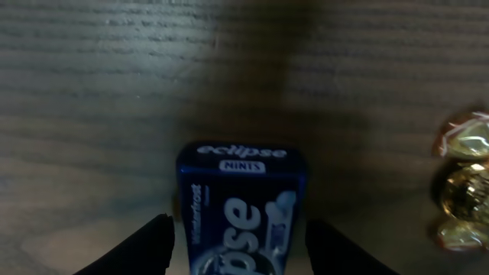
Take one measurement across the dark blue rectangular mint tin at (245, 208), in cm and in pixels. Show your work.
Real span ≈ 3.6 cm
Endpoints: (181, 208), (298, 208)
Apparent span = 298 − 181 = 117 px
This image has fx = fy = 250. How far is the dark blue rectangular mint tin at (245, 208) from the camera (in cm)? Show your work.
Depth = focal length × real span / apparent span = 250 × 3.6 / 117 = 7.7 cm
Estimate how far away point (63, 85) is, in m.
0.087
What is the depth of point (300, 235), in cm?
10.7
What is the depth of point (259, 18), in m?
0.078
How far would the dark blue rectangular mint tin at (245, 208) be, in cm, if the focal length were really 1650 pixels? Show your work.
Depth = focal length × real span / apparent span = 1650 × 3.6 / 117 = 50.8 cm
